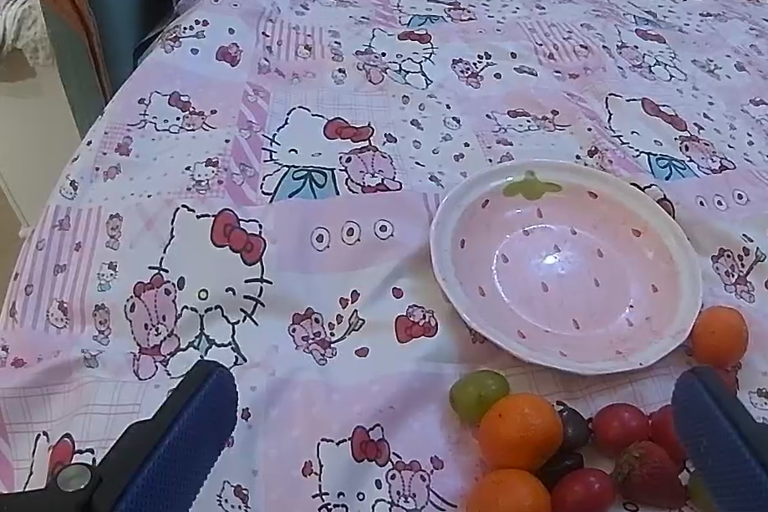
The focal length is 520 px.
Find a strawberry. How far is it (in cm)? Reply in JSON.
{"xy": [647, 478], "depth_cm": 22.5}
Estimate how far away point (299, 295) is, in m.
0.323
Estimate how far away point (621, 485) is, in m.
0.230
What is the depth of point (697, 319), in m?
0.313
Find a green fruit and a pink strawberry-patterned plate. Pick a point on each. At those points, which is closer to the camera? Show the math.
Green fruit: at (475, 391), depth ≈ 26.6 cm
Pink strawberry-patterned plate: at (554, 258), depth ≈ 37.7 cm
Compare the depths: 26.6 < 37.7
Closer: green fruit
